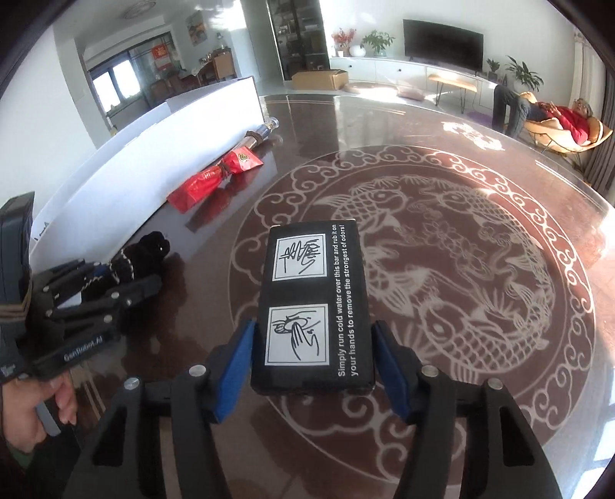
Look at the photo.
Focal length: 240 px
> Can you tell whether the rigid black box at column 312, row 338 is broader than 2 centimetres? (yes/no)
yes
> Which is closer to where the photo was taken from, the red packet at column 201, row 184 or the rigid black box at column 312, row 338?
rigid black box
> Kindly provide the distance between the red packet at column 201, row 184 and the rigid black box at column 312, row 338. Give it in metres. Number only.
0.207
